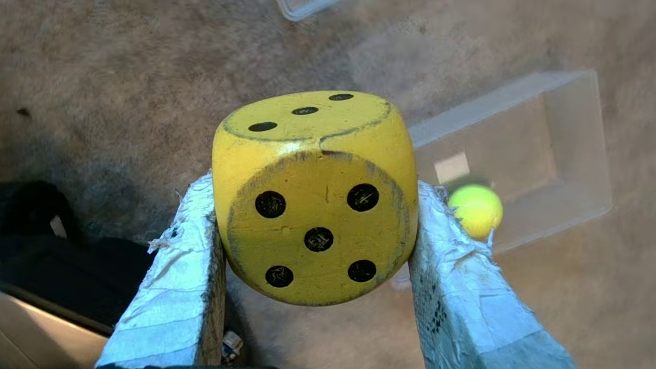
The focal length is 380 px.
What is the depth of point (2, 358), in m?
0.306
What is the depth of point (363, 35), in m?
0.421
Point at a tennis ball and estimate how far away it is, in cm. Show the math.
Position in the image: (475, 201)
Endpoints: (462, 187), (493, 229)
Size in pixels = √((493 − 462)² + (229 − 187)²) = 52 px
True size ≈ 6.2 cm
Distance from the camera = focal length × true size / size in pixels = 380 × 6.2 / 52 = 45.3 cm
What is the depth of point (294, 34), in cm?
42.1
